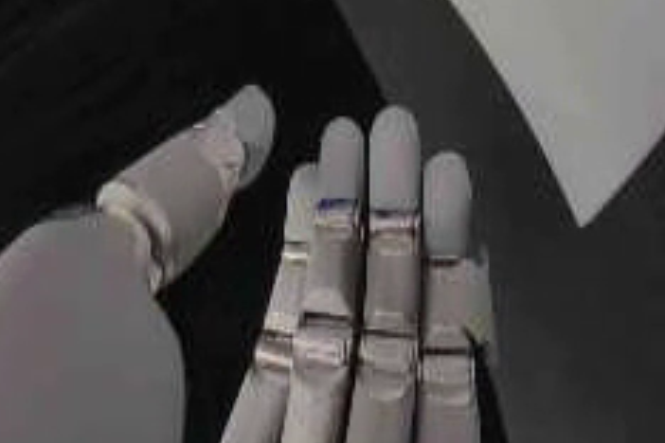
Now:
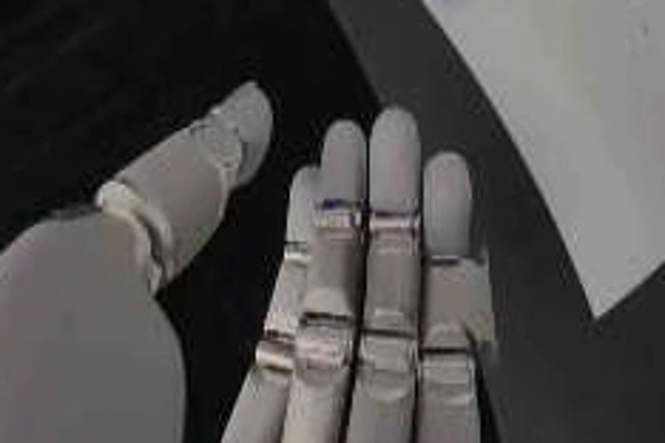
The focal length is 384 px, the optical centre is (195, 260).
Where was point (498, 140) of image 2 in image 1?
[480, 62]
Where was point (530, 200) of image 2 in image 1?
[514, 116]
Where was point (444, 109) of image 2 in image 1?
[427, 43]
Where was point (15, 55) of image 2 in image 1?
[5, 38]
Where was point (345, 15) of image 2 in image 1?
out of view
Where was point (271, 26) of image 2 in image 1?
out of view
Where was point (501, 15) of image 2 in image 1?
out of view
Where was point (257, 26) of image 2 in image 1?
out of view
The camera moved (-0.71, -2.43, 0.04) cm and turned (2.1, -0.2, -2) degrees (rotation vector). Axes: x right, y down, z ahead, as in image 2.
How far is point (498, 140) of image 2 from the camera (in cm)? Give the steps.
Same point in image 1: (480, 62)
Lens distortion: too large to triangulate
Estimated depth ≈ 17.9 cm
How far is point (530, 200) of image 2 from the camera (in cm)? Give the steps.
Same point in image 1: (514, 116)
Lens distortion: too large to triangulate
Estimated depth ≈ 16.1 cm
